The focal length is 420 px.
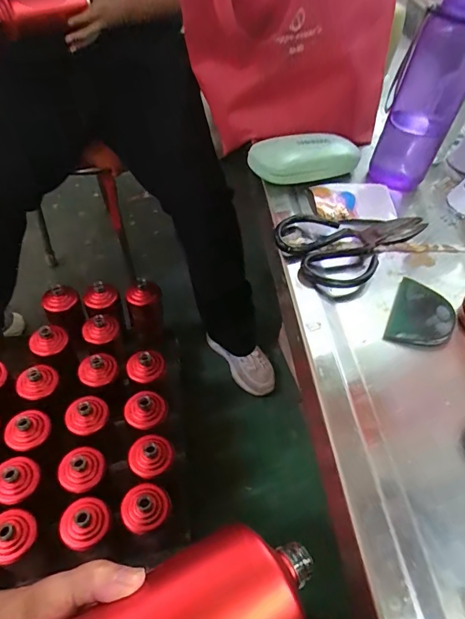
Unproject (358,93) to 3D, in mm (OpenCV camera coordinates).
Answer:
(162, -277, 582)

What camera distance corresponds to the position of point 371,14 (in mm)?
548

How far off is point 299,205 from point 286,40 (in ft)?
0.572

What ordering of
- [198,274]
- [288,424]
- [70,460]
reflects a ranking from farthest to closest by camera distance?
[198,274] > [288,424] > [70,460]

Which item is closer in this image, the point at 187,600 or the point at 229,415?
the point at 187,600

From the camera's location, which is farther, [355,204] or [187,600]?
[355,204]

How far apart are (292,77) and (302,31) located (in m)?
0.054

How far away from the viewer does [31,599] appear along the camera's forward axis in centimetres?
23.4

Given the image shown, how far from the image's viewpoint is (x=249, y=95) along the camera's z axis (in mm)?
567

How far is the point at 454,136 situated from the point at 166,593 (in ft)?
2.140

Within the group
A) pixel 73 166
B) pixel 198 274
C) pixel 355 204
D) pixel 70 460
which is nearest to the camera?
pixel 355 204

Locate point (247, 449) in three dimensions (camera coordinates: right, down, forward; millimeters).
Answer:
(38, 358, 1026)

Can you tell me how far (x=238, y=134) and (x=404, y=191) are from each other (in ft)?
0.766

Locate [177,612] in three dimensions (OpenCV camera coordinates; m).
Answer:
(-0.031, 0.172, 0.218)

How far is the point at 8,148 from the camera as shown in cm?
71.9

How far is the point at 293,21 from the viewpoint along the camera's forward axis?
19.26 inches

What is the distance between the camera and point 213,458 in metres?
1.028

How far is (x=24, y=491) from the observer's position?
0.658 metres

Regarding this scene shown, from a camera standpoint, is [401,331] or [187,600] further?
[401,331]

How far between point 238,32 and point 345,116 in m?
0.175

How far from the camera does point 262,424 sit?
1.047 metres

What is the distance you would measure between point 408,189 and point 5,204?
0.777 meters

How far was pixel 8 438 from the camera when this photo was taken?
0.711 meters
